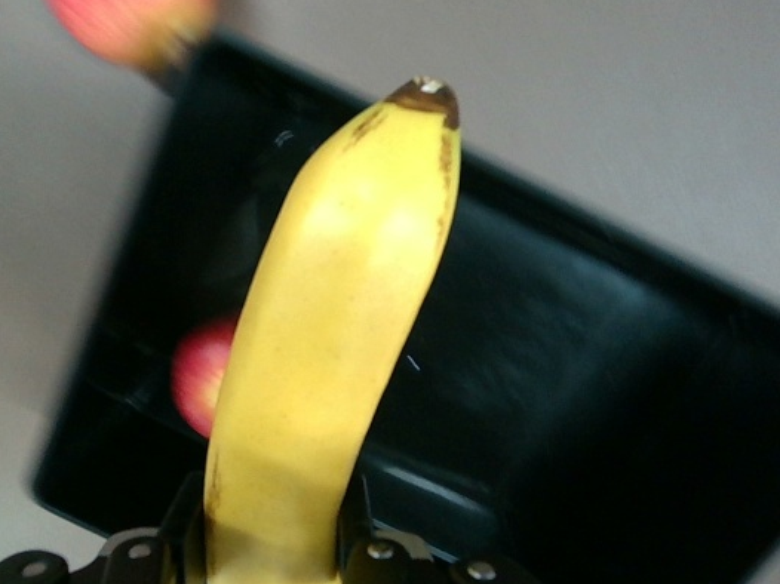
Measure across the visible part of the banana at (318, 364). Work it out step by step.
Actual size ~ 3.5 cm
Opposite edges: (233, 338), (386, 385)
Size in pixels = sqrt((386 - 233)**2 + (385 - 338)**2) = 160 px
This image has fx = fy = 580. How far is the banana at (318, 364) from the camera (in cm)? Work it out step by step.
Distance from the camera = focal length * actual size / size in pixels = 580 * 3.5 / 160 = 12.7 cm
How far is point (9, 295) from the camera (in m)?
0.371
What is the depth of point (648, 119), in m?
0.298
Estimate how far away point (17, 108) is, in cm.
33.7
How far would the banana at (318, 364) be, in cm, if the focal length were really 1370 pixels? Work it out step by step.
Distance from the camera = focal length * actual size / size in pixels = 1370 * 3.5 / 160 = 30.0 cm
